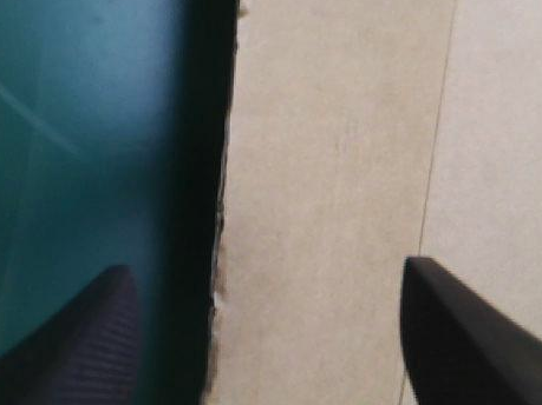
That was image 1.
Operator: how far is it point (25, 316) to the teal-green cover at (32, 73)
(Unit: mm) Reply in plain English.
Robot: Looks like 74 millimeters.
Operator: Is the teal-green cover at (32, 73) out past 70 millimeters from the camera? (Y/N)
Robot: Y
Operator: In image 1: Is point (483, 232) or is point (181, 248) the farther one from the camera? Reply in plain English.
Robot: Point (483, 232), it's more distant.
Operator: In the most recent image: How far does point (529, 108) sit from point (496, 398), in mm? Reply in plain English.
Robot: Looks like 193 millimeters.
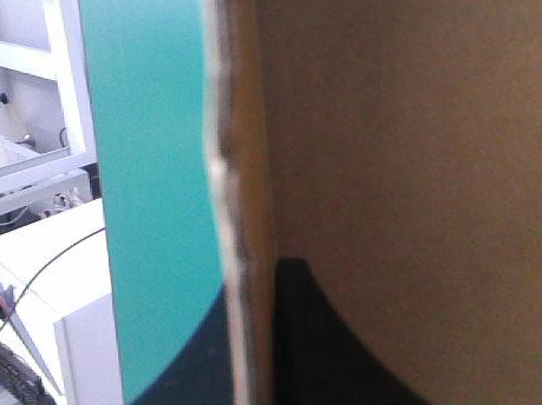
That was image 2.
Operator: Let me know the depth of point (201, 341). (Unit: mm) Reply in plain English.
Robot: 88 millimeters from the camera.
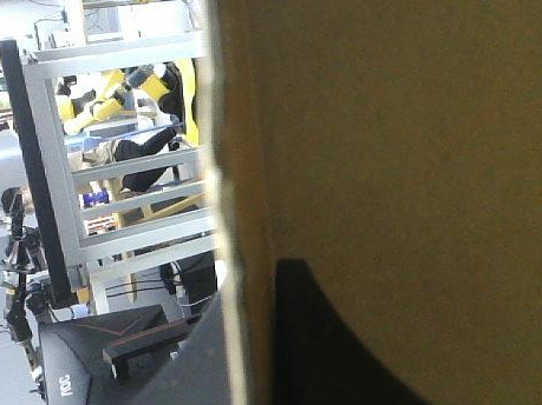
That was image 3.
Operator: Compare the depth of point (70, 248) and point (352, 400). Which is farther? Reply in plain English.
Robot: It would be point (70, 248).
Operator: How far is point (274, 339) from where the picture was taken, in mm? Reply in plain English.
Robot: Depth: 107 millimeters.
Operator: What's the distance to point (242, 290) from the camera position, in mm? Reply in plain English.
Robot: Roughly 101 millimeters from the viewpoint.
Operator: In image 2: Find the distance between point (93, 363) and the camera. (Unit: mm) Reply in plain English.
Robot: Looks like 1291 millimeters.
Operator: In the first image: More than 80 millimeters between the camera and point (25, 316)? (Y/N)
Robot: Y
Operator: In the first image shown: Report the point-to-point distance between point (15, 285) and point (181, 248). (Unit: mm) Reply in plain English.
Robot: Around 51 millimeters, point to point.
